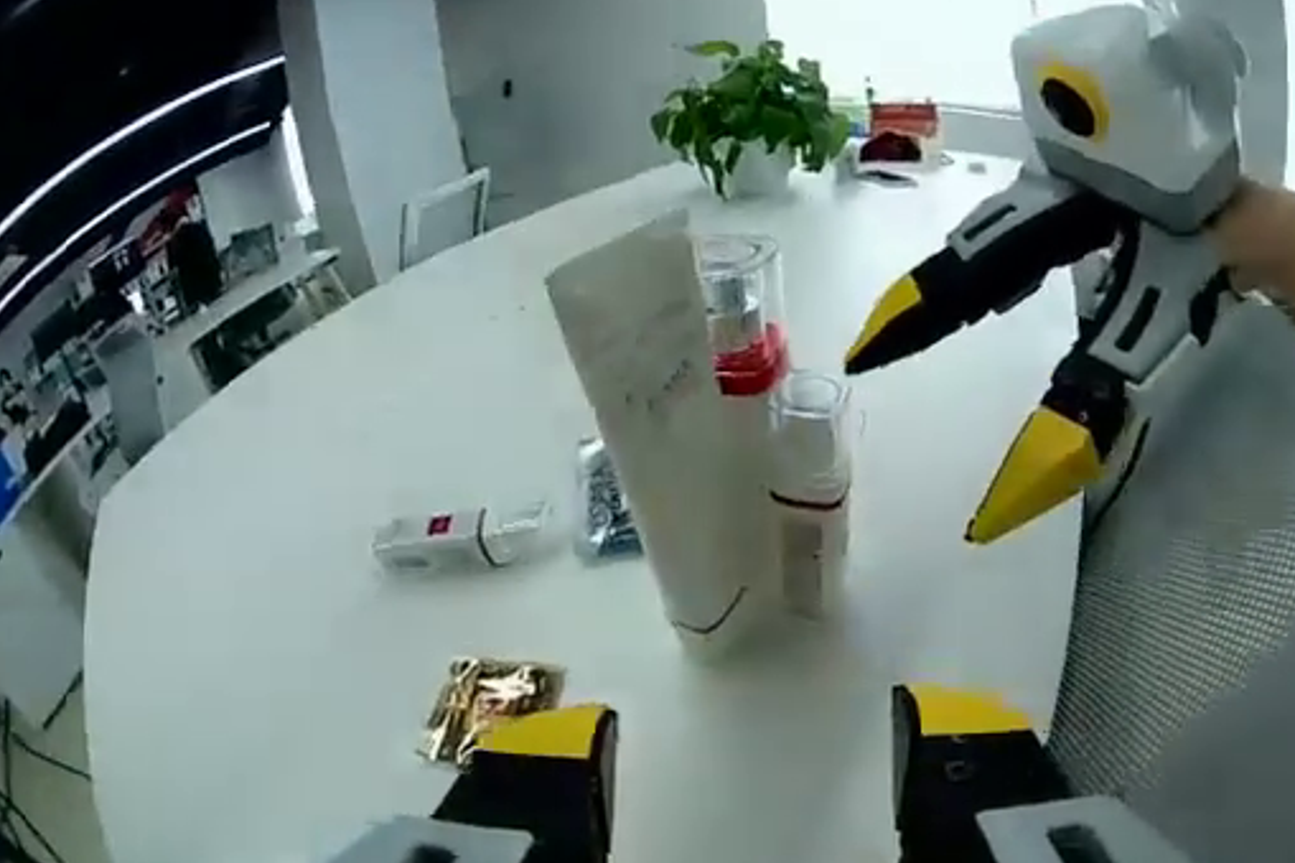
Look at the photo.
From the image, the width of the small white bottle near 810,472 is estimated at 0.029 metres.
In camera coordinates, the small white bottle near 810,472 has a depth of 0.190 metres.
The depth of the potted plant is 0.841 metres.
